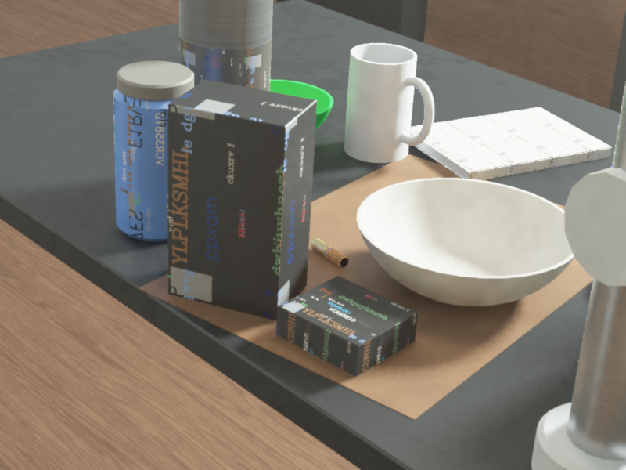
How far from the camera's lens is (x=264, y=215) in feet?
3.148

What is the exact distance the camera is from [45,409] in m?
2.365

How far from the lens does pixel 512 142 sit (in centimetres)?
133.9

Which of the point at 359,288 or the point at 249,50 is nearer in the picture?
the point at 359,288

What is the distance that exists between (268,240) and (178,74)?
0.197m

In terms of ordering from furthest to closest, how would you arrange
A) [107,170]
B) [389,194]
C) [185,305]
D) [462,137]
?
[462,137] → [107,170] → [389,194] → [185,305]

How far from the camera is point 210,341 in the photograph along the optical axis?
0.974 metres

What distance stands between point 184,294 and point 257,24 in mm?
272

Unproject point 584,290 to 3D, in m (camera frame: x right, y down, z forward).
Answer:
(0.239, 0.048, 1.073)

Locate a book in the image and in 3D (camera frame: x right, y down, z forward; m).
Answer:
[509, 144], at (0.214, -0.099, 1.334)

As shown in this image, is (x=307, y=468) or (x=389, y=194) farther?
(x=307, y=468)

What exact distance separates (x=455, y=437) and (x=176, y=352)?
175.2cm

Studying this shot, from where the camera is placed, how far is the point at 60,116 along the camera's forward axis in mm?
1374

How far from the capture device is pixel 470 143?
133.1cm

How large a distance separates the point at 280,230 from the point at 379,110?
1.154ft

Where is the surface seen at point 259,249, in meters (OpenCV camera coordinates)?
(-0.043, 0.012, 0.974)

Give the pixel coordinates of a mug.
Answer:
(383, 103)

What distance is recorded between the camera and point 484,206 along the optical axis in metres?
1.131

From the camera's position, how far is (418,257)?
1.099 metres
